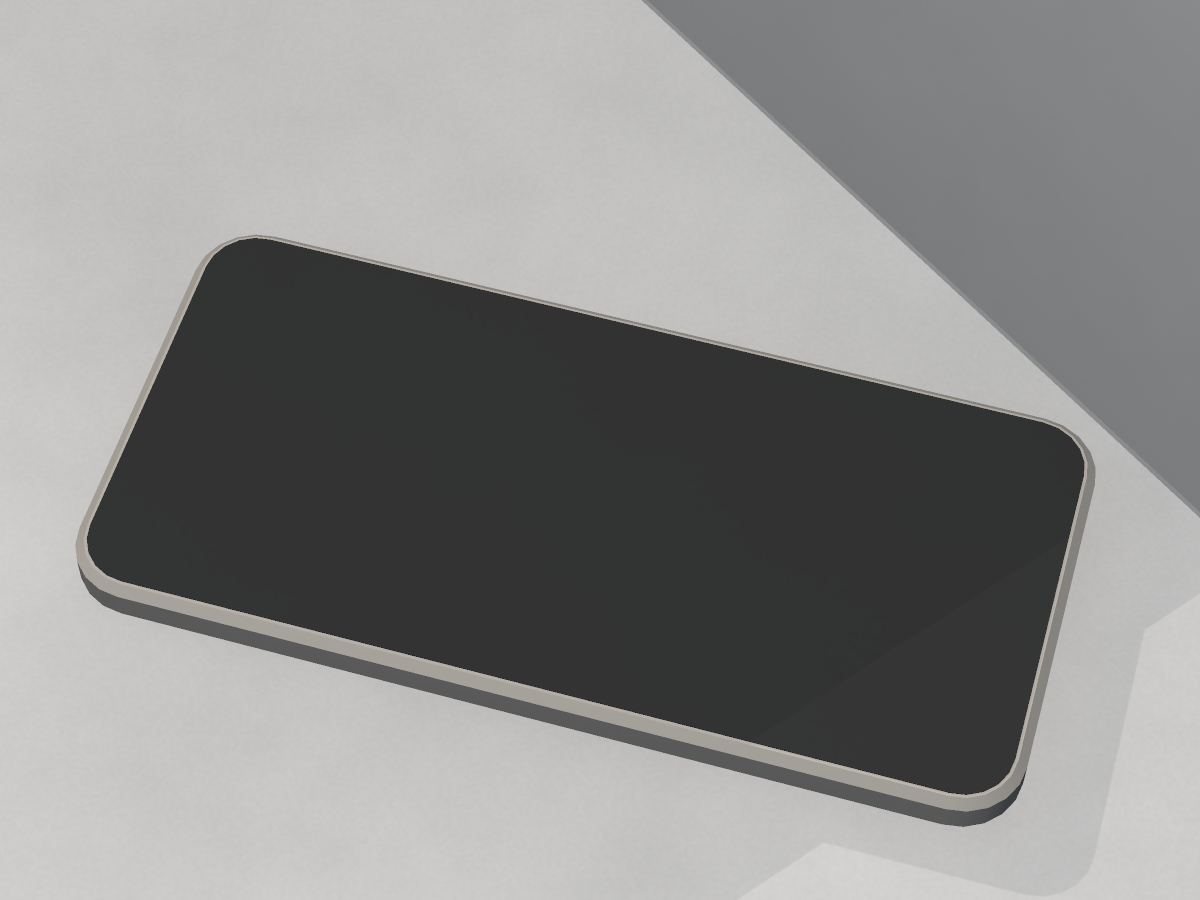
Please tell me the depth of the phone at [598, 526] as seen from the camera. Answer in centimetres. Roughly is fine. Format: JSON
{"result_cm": 49}
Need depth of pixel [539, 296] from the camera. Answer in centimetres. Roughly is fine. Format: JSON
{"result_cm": 53}
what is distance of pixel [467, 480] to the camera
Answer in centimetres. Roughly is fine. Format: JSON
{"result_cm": 50}
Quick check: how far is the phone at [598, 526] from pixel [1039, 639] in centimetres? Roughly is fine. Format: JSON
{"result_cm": 7}
